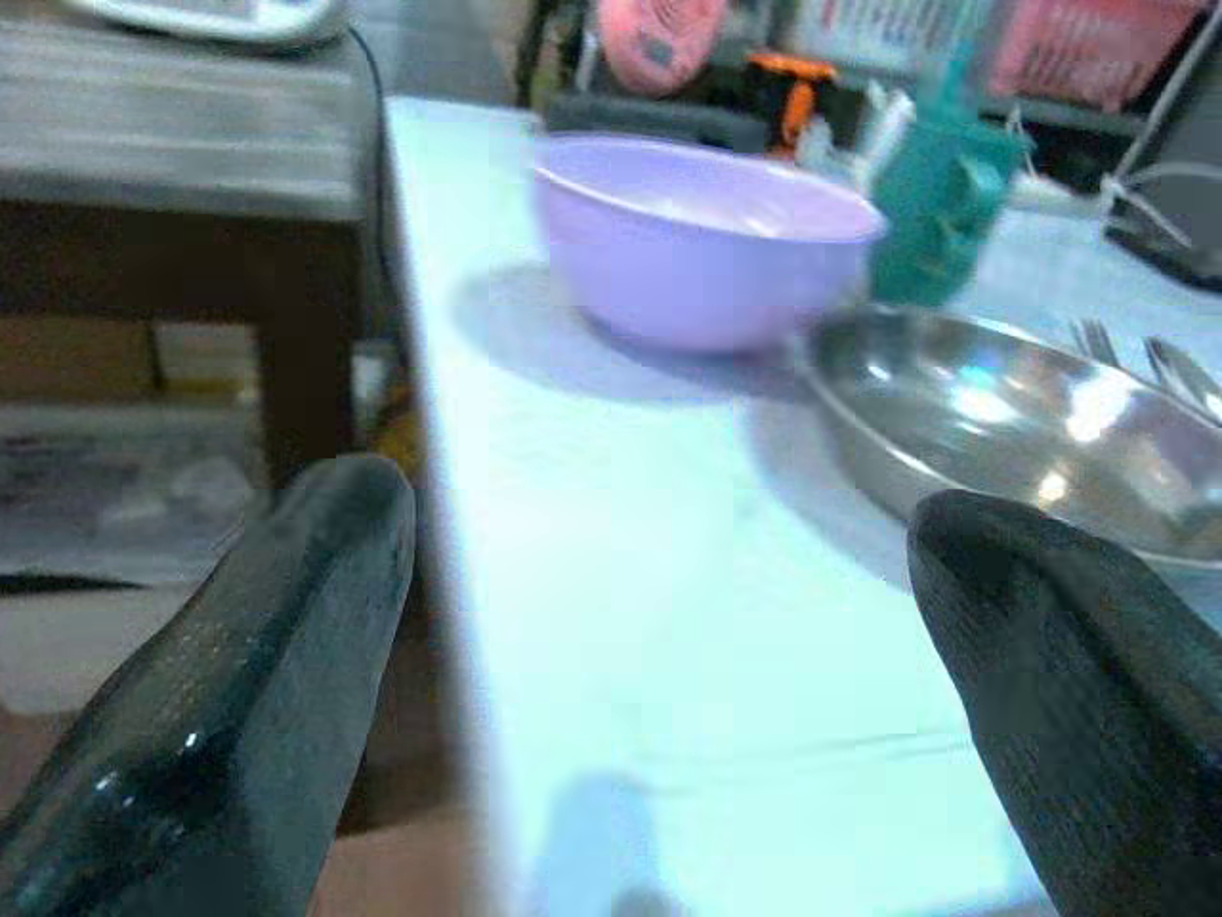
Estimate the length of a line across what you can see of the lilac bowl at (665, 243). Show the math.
Real size: about 12.3 cm
Edges: (543, 221), (864, 280)
Size in the image = sqrt((864 - 543)^2 + (280 - 221)^2) = 326 px
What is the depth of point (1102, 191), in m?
0.788
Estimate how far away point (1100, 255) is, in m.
0.658
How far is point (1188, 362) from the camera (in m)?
0.358
